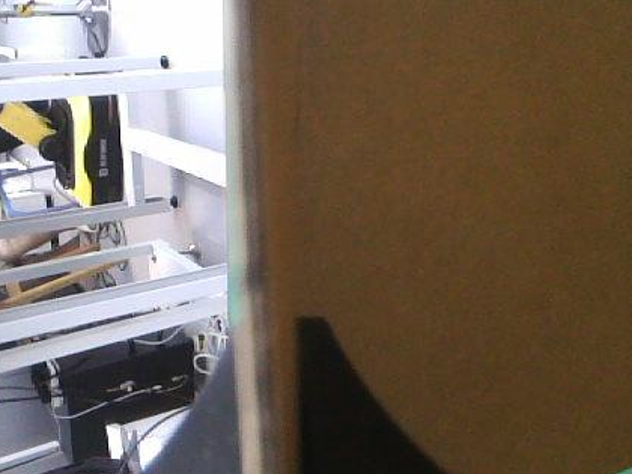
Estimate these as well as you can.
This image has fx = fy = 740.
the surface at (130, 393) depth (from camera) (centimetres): 349
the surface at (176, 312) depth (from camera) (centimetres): 331
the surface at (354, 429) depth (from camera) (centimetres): 9
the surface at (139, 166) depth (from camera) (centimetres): 381
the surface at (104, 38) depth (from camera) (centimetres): 374
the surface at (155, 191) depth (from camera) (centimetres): 385
